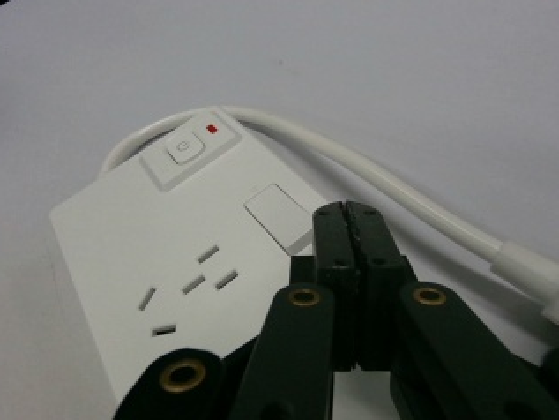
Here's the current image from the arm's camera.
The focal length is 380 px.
Prompt: Which is farther out, pixel (369, 196) or pixel (320, 279)?
Response: pixel (369, 196)

Prompt: Which is the more distant of pixel (320, 203) and pixel (221, 135)?
Response: pixel (221, 135)

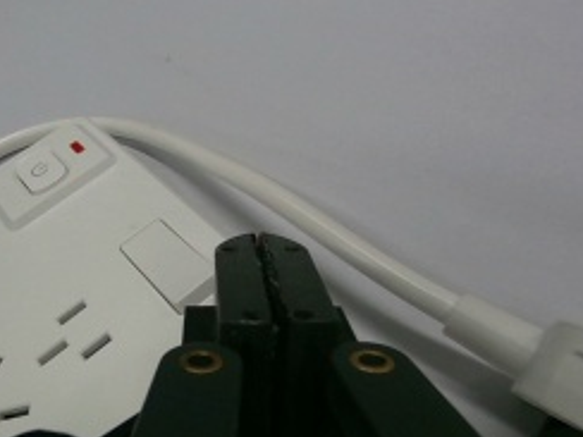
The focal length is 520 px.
Prompt: Which is farther out, pixel (29, 65) or pixel (505, 163)?
Response: pixel (29, 65)

Prompt: Which is the more distant of pixel (287, 15) and pixel (218, 383)?
Response: pixel (287, 15)

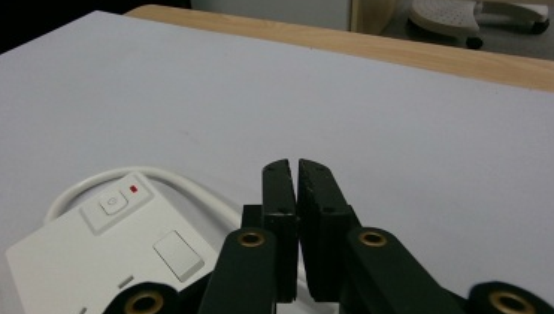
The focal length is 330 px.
Prompt: Which is farther out, pixel (344, 181) or pixel (475, 12)?
Response: pixel (475, 12)

Prompt: Which is the more distant of pixel (24, 157) and pixel (30, 238)?
Response: pixel (24, 157)

